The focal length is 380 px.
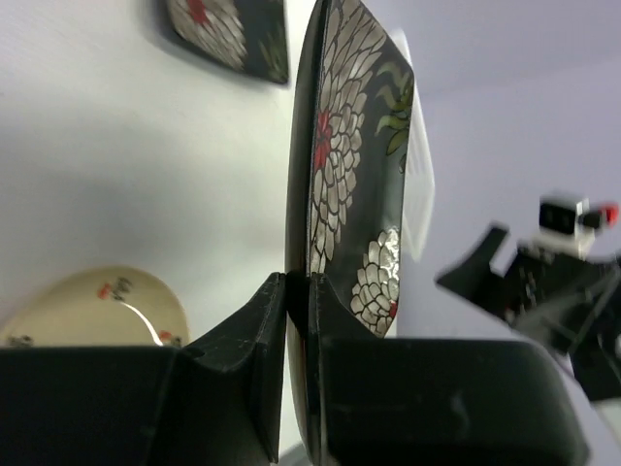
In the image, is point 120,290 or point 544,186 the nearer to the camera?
point 120,290

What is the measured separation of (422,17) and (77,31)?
703mm

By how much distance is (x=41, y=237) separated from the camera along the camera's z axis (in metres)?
0.242

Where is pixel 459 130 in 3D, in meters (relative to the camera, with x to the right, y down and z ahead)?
(0.345, -0.254, 0.890)

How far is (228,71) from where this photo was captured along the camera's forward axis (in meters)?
0.405

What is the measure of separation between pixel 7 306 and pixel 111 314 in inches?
2.53

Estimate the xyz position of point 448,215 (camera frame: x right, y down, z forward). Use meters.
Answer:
(0.320, -0.054, 0.892)

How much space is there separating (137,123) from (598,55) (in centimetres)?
87.7

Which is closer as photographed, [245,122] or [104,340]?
[104,340]

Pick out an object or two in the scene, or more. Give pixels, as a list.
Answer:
- plate (349, 165)

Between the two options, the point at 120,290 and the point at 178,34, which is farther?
the point at 178,34

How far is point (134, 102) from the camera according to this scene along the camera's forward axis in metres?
0.305

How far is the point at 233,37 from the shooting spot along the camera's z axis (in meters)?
0.404

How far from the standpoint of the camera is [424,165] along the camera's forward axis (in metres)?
0.798

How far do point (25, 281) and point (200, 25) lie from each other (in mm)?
274

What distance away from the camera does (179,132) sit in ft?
1.133

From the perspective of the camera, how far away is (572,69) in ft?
2.565

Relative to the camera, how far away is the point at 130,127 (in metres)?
0.302
